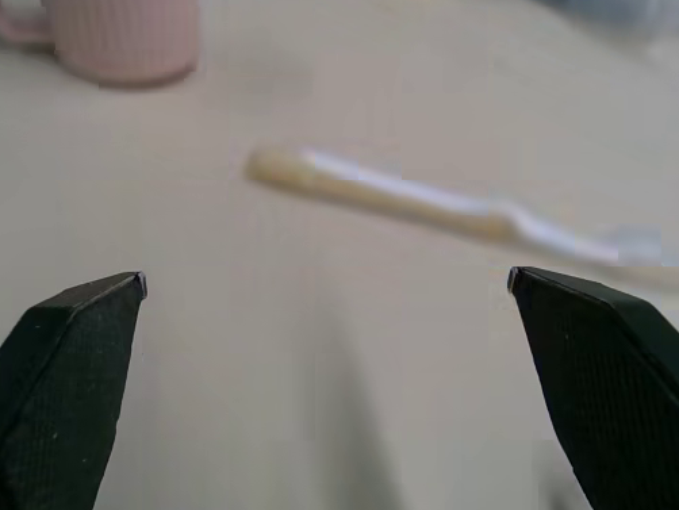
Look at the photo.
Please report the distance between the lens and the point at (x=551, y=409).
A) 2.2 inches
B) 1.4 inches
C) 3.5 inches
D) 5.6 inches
C
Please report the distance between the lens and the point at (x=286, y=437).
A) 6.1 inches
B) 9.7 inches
A
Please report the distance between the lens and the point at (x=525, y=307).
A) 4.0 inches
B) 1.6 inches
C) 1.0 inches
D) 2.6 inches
A
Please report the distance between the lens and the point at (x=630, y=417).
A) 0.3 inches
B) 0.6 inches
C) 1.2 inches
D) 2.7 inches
D
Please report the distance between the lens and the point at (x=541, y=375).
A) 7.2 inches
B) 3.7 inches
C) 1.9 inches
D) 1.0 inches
B
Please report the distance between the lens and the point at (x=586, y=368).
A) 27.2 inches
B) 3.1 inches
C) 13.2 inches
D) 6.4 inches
B
